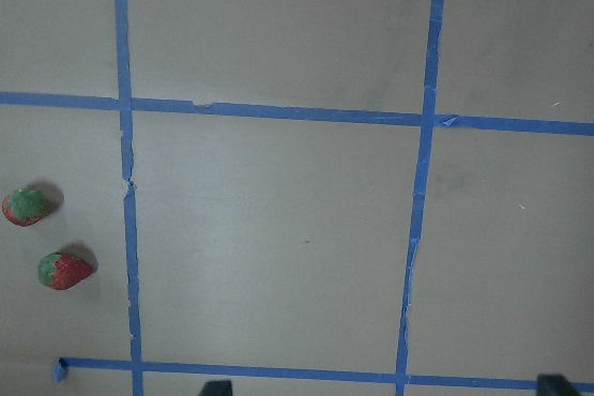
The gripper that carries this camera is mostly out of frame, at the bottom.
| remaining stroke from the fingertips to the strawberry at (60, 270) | 9 in |
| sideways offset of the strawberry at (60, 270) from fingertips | left 10 in |
